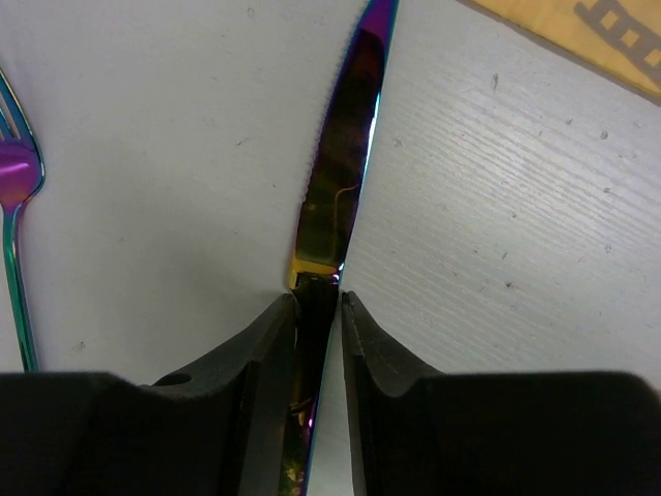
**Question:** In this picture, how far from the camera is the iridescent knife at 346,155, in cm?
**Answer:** Close to 14 cm.

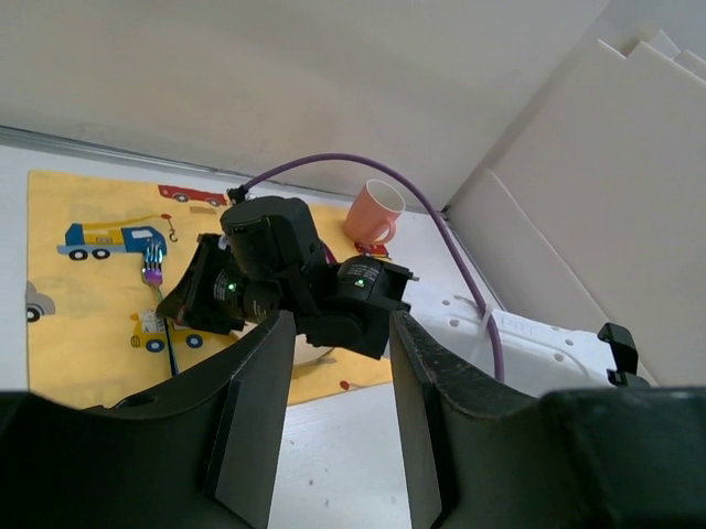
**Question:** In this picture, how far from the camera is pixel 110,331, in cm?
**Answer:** Close to 46 cm.

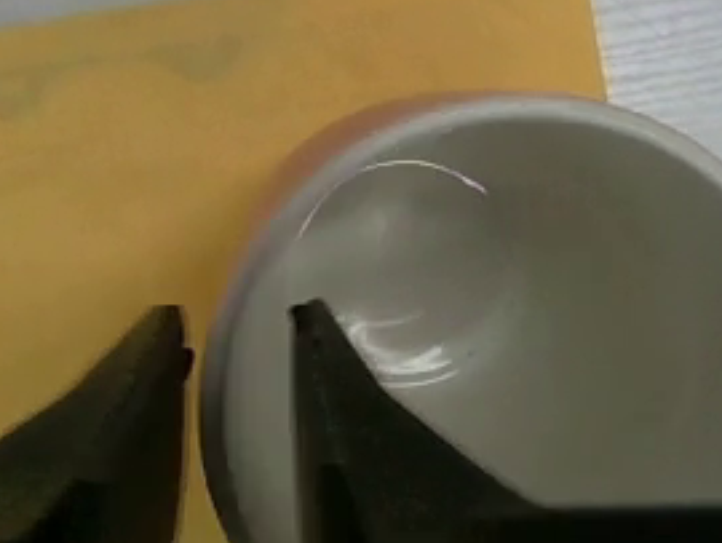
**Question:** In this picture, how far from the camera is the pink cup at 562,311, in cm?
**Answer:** Close to 20 cm.

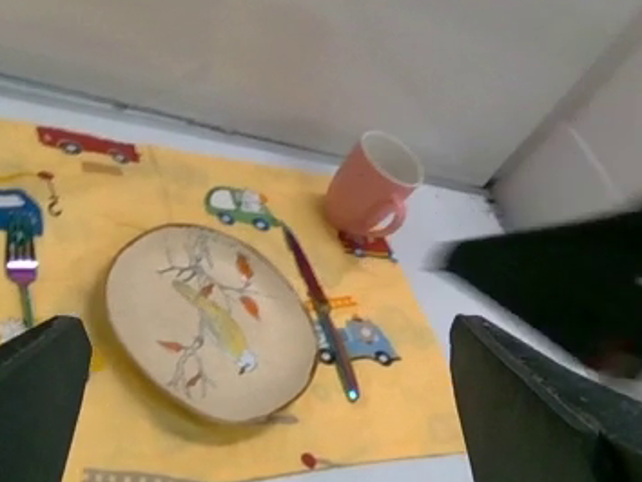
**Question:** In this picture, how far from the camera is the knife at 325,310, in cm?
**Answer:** Close to 71 cm.

